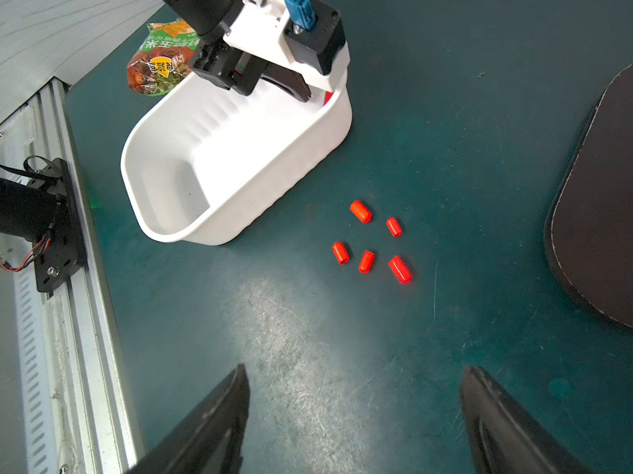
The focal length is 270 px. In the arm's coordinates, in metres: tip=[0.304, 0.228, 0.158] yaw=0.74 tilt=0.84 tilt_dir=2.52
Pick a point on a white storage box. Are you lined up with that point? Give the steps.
White storage box: pixel (219, 150)
Going straight down, the gripper lands at: (389, 360)
Gap right in the picture ≈ -0.212 m
Gap up in the picture ≈ 0.236 m
Picture right, in the arm's axes = (cos(yaw), sin(yaw)) = (cos(0.74), sin(0.74)) = (0.738, 0.674)
Picture up, in the arm's axes = (-sin(yaw), cos(yaw)) = (-0.674, 0.738)
Move = gap right × picture right + gap up × picture up = -0.212 × (0.738, 0.674) + 0.236 × (-0.674, 0.738) = (-0.316, 0.031) m
Goal = tip + move = (0.304, 0.228) + (-0.316, 0.031) = (-0.012, 0.259) m
Distance to move = √((-0.316)² + 0.031²) = 0.318 m
Lined up (within 0.02 m)? 0.318 ≥ 0.02, so no
